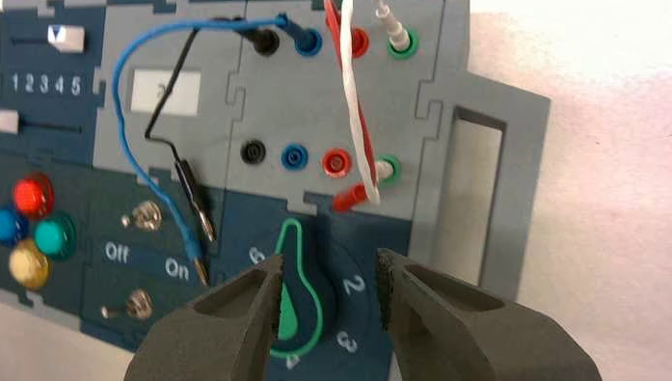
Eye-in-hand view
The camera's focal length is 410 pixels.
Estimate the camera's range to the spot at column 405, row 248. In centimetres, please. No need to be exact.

19cm

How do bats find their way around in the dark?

Most bats use echolocation, making high-pitched calls and listening for the echoes.

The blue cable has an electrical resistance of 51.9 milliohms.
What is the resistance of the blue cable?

51.9 milliohms

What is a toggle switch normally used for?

Turning something on or off

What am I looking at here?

A dark two-fingered gripper is held over a grey and navy panel with switches, sliders, coloured buttons, a dial, and sockets with coloured cables.

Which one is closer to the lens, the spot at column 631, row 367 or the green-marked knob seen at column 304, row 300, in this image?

the green-marked knob seen at column 304, row 300

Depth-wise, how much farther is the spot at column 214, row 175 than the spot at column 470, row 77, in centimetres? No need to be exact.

4cm

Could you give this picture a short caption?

Gripper over a control panel

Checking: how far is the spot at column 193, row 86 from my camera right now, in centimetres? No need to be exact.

22cm

